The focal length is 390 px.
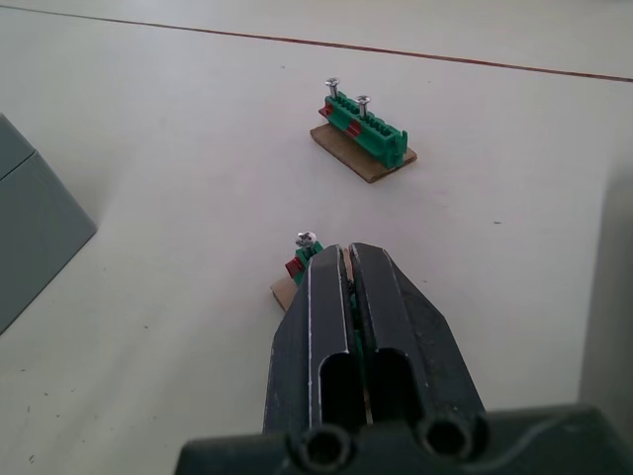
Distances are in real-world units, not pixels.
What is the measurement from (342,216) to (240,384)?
68mm

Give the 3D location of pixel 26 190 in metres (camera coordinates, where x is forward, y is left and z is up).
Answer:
(0.130, 0.100, 0.017)

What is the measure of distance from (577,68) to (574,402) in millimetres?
183

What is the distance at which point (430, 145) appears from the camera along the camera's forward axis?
167mm

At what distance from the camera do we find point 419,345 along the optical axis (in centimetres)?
6.4

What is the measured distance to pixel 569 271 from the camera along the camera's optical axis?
0.407 feet

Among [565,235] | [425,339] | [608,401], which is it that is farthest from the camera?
[565,235]

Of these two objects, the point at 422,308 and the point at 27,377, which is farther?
the point at 27,377

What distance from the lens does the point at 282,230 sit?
141 millimetres

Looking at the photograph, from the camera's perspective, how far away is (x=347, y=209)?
0.479ft

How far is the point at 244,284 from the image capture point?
0.419 feet

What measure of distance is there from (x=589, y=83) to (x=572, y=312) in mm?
142

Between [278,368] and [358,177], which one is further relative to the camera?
[358,177]

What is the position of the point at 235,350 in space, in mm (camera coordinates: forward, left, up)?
(113, 24, -33)

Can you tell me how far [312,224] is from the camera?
0.142 m

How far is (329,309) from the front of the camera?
72 millimetres

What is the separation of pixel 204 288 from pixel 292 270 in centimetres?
3.2

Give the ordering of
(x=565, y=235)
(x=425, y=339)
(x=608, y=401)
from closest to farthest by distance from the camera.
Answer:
(x=425, y=339) < (x=608, y=401) < (x=565, y=235)

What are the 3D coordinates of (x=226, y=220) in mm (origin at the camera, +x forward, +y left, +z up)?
(146, 35, 7)

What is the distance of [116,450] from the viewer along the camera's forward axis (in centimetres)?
9.8

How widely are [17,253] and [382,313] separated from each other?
12.8 cm

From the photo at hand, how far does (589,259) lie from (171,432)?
13.8 cm
